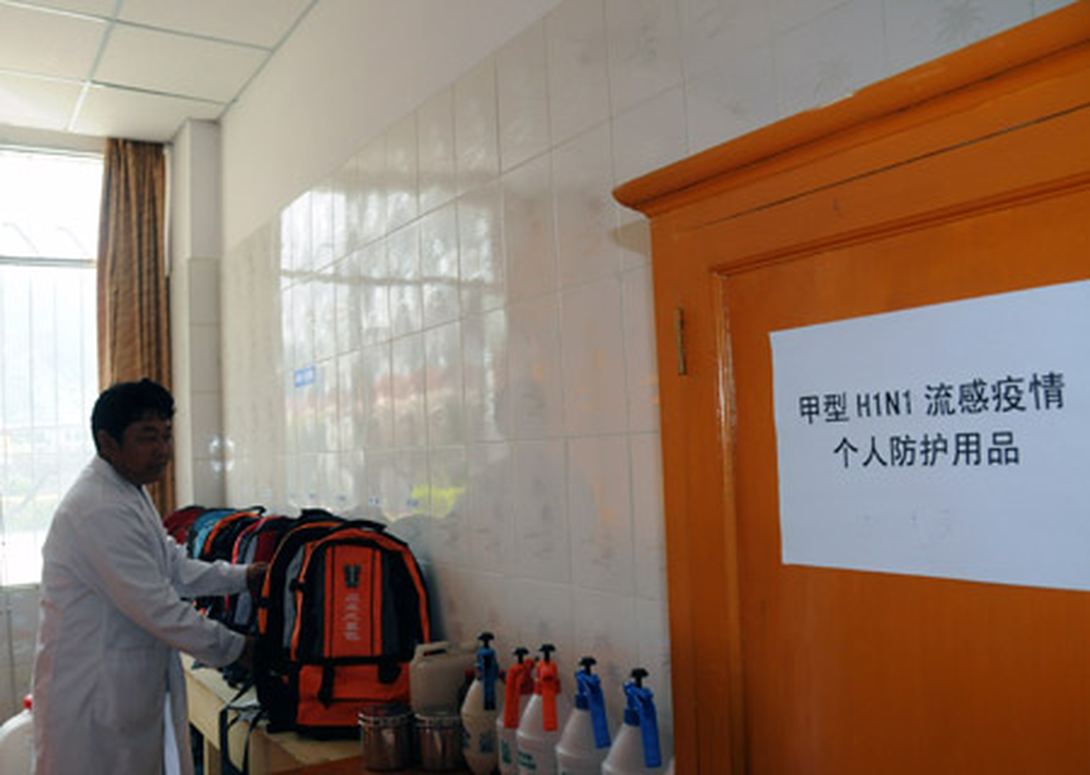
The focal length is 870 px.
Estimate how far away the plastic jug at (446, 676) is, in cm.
187.0
